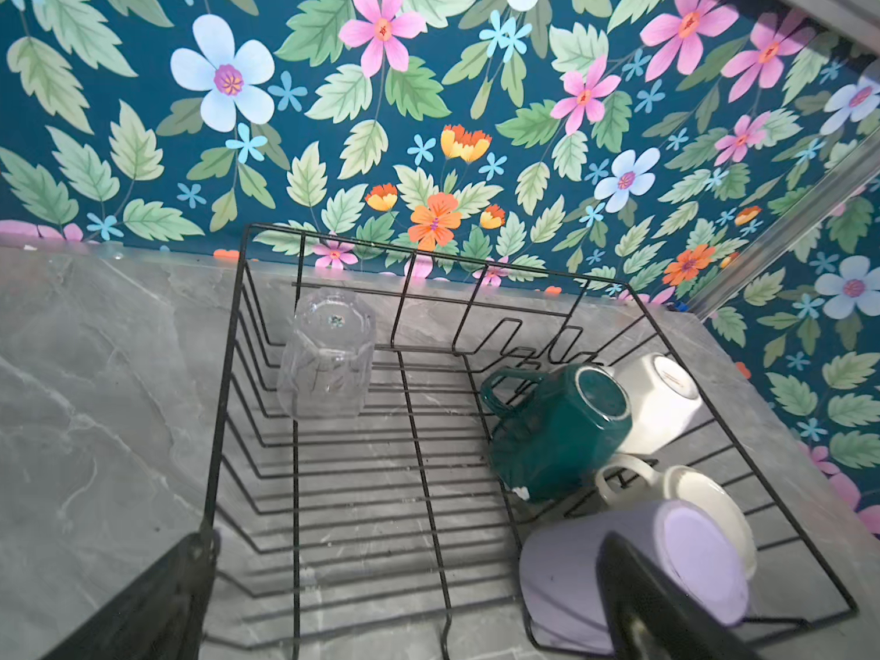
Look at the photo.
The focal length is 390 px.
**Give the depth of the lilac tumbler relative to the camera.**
Around 229mm.

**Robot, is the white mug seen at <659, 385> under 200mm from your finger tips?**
No.

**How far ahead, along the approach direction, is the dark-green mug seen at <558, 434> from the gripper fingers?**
Around 177mm.

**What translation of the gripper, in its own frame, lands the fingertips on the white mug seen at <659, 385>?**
Right by 222mm, down by 100mm, forward by 216mm.

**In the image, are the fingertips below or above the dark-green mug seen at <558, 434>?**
Below.

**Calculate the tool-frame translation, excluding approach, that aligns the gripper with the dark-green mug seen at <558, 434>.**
Right by 123mm, down by 116mm.

